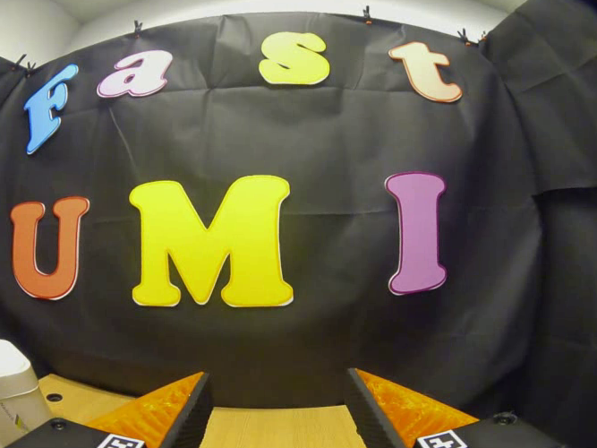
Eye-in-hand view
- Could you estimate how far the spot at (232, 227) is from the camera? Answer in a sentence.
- Looking through the camera, the spot at (232, 227) is about 56.8 centimeters away.
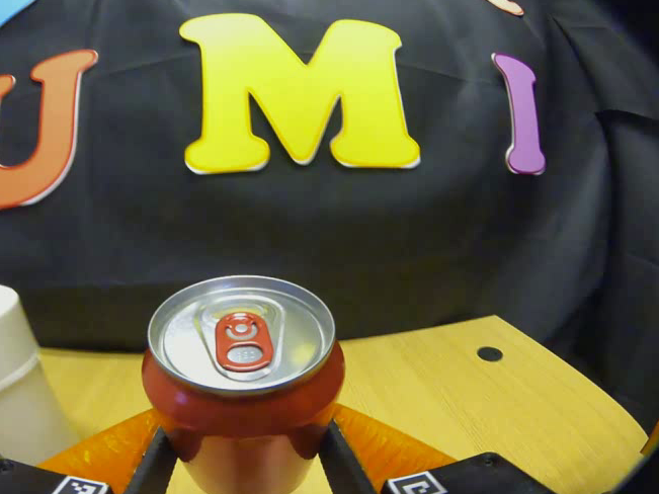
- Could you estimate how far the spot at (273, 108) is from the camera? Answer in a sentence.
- Looking through the camera, the spot at (273, 108) is about 38.9 centimeters away.
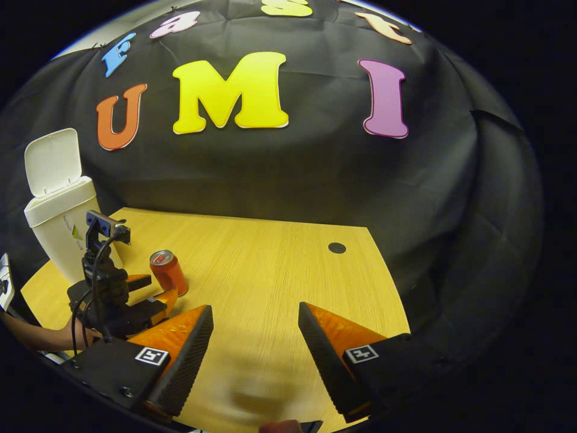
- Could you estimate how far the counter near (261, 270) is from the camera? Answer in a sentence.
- Looking through the camera, the counter near (261, 270) is about 45.2 centimeters away.
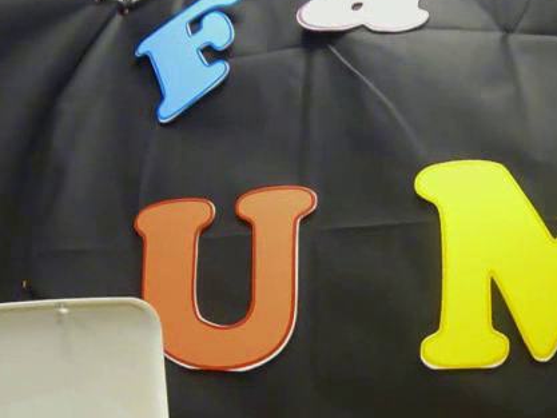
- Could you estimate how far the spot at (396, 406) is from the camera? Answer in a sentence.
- Looking through the camera, the spot at (396, 406) is about 45.4 centimeters away.
